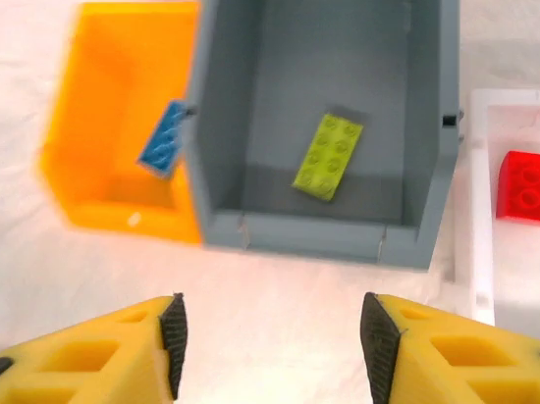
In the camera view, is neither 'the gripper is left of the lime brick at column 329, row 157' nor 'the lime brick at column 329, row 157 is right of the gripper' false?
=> yes
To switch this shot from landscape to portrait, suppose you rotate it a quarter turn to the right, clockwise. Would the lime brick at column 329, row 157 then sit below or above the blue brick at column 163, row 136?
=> below
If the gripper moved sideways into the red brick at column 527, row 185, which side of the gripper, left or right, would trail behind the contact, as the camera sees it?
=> left
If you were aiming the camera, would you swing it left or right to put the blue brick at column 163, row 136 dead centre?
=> left
